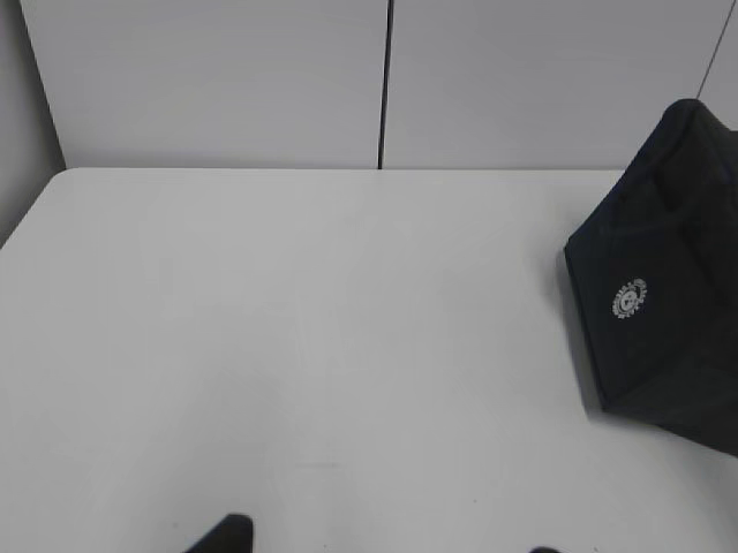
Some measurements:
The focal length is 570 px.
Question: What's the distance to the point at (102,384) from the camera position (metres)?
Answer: Its depth is about 0.433 metres.

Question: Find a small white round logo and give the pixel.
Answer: (629,298)

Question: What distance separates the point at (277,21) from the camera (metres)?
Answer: The depth is 0.580 metres.

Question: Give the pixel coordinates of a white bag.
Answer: This image doesn't seem to have a white bag in it.

